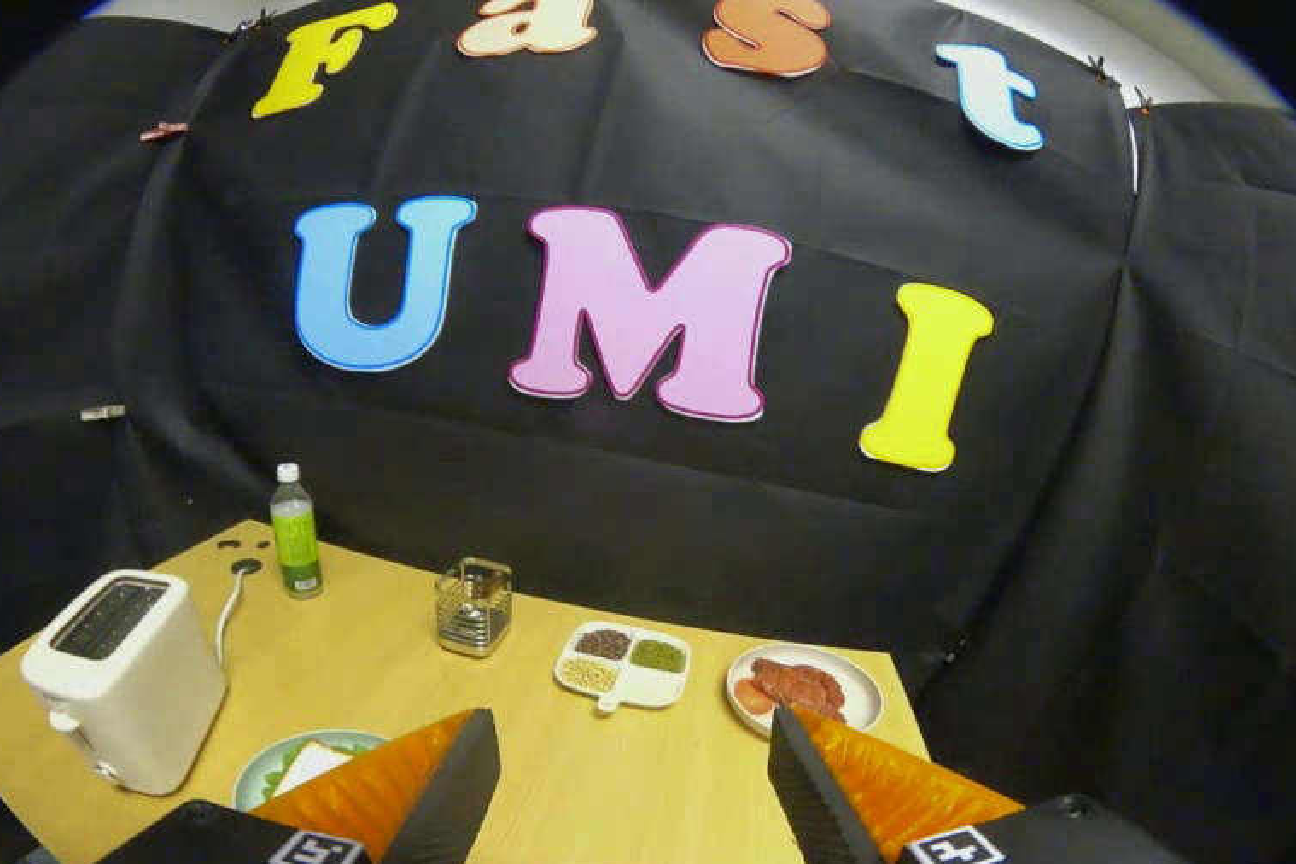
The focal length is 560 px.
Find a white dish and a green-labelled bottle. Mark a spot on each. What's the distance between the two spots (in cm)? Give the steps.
White dish: pixel (649, 688), depth: about 60.7 cm
Green-labelled bottle: pixel (292, 501), depth: about 64.4 cm
Gap in the image plane: about 53.6 cm
Depth gap = 64.4 - 60.7 = 3.7 cm
Straight-line distance = sqrt(gap in the image plane^2 + depth gap^2) = sqrt(53.6^2 + 3.7^2) = 53.7 cm
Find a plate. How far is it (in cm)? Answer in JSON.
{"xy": [861, 697], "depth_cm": 59.8}
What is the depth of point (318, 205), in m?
0.680
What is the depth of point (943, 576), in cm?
80.2
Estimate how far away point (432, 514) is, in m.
0.847
